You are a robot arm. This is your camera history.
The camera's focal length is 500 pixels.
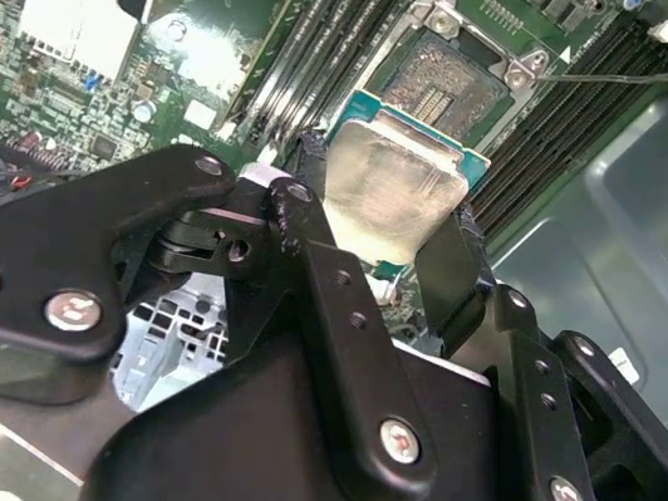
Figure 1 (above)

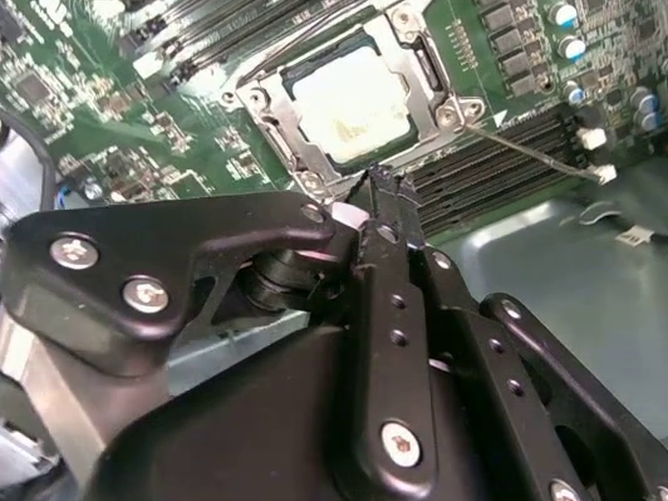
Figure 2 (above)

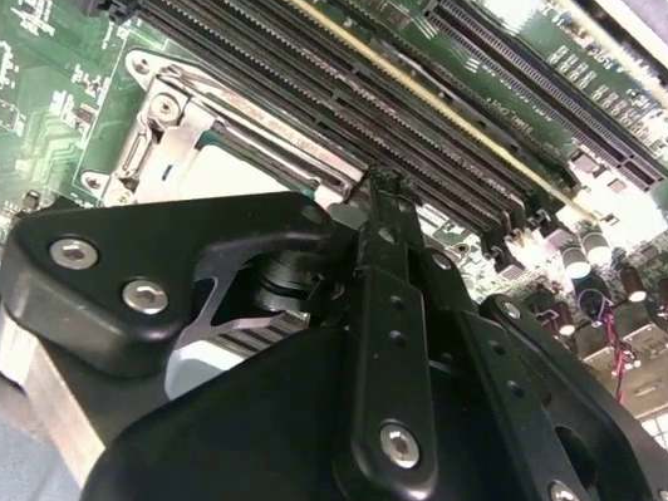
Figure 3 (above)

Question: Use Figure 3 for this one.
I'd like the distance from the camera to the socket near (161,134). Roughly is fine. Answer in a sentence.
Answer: Seen from the camera, the socket near (161,134) lies at a depth of 164 millimetres.

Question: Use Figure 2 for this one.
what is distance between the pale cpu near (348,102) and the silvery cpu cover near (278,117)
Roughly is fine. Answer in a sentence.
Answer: Taking depth into account, the pale cpu near (348,102) and the silvery cpu cover near (278,117) are 31 millimetres apart.

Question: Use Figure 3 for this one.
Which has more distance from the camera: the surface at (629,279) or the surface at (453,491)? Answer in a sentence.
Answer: Out of the surface at (453,491) and the surface at (629,279), the one further from the camera is the surface at (629,279).

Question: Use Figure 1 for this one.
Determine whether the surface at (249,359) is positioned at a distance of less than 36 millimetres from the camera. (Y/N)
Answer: N.

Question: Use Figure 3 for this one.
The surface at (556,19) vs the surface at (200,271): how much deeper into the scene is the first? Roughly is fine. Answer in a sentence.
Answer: Subtracting the depth of the surface at (200,271) from that of the surface at (556,19) gives 41 millimetres.

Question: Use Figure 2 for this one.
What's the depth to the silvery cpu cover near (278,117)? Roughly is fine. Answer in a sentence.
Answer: Seen from the camera, the silvery cpu cover near (278,117) lies at a depth of 216 millimetres.

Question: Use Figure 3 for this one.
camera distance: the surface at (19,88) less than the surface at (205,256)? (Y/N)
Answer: N.

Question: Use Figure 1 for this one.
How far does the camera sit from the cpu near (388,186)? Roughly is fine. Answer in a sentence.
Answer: Relative to the camera, the cpu near (388,186) sits at a depth of 143 millimetres.

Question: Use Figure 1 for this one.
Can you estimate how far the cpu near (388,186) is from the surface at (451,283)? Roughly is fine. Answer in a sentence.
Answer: Going straight from the surface at (451,283) to the cpu near (388,186) covers 33 millimetres.

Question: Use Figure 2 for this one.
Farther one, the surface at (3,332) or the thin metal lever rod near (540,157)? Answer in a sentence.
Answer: Between the surface at (3,332) and the thin metal lever rod near (540,157), the object deeper in the scene is the thin metal lever rod near (540,157).

